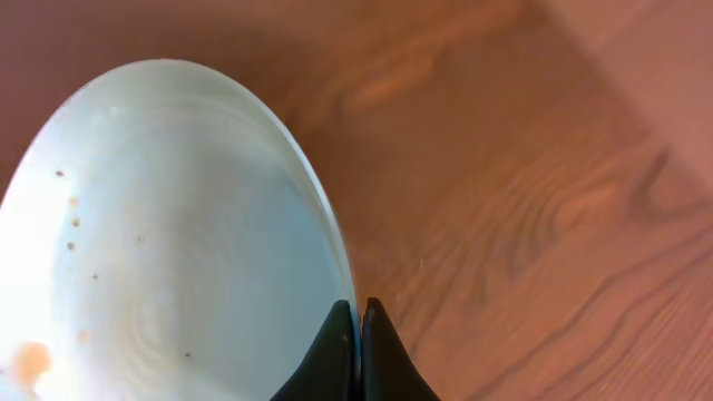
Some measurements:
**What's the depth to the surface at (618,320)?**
27.8 centimetres

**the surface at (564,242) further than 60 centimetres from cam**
no

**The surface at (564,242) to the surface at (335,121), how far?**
20.8 centimetres

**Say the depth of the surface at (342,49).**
30.8 centimetres

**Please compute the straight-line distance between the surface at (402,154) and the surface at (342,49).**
10.7 centimetres

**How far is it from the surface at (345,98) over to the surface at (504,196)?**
15.1 centimetres

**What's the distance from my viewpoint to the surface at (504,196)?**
29.3 centimetres

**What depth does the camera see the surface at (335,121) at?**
28.2 centimetres

